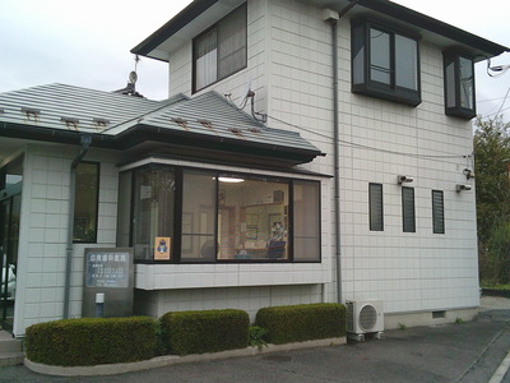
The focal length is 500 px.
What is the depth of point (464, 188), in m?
10.747
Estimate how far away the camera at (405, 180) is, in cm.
976.2
